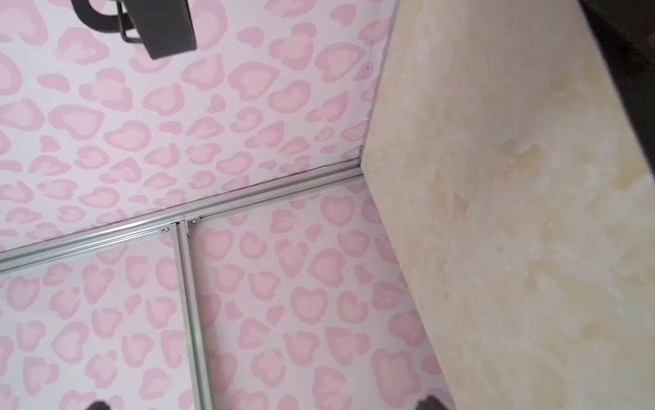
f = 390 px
**Question:** Need depth of the spot at pixel (381, 68) from the camera. Tell me briefly.
**Answer:** Depth: 618 mm.

**Question:** Are the camera and the spot at pixel (317, 245) more than 350 mm apart? Answer yes or no.
**Answer:** Yes.

**Question:** From the camera, how far is the spot at pixel (568, 370)? Tell me briefly.
**Answer:** Maybe 377 mm.

**Question:** Estimate depth: the spot at pixel (266, 226). Tell me briefly.
**Answer:** 816 mm from the camera.

**Question:** What's the camera depth reading for the spot at pixel (607, 4)? Tell me briefly.
**Answer:** Approximately 182 mm.

**Question:** Out of the spot at pixel (167, 246) and the spot at pixel (545, 336), which is closer in? Answer in a sentence.
**Answer:** The spot at pixel (545, 336) is in front.

**Question:** Distance, the spot at pixel (545, 336) to the spot at pixel (607, 4)? Tell me briefly.
**Answer:** Roughly 293 mm.

